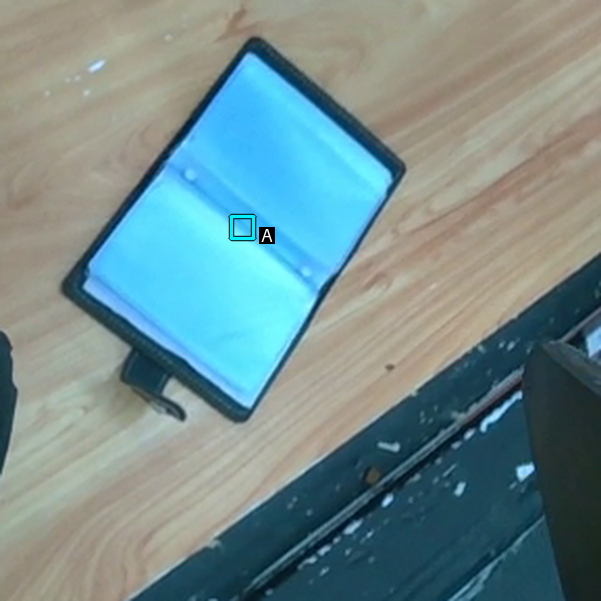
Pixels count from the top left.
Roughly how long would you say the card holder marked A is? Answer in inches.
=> 6.6
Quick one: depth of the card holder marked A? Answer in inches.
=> 16.5
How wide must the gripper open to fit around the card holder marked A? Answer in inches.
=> 4.0
